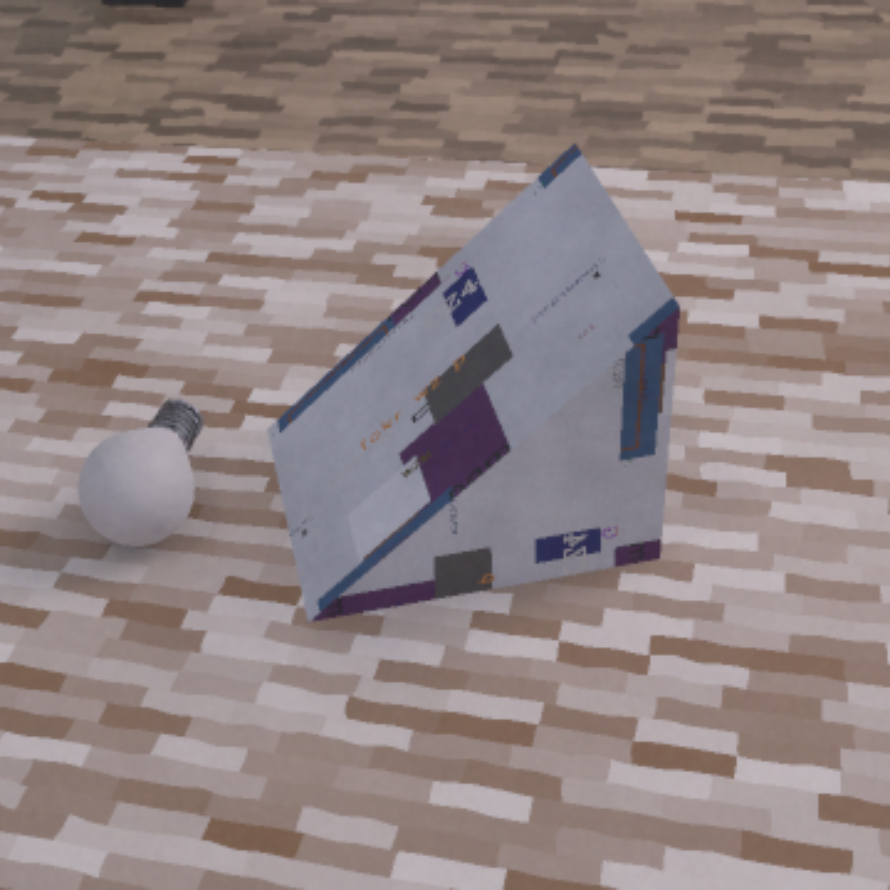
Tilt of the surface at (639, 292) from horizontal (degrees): 40
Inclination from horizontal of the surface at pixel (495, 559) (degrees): 90
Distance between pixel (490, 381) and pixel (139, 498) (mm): 118
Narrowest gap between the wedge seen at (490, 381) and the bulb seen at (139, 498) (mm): 28
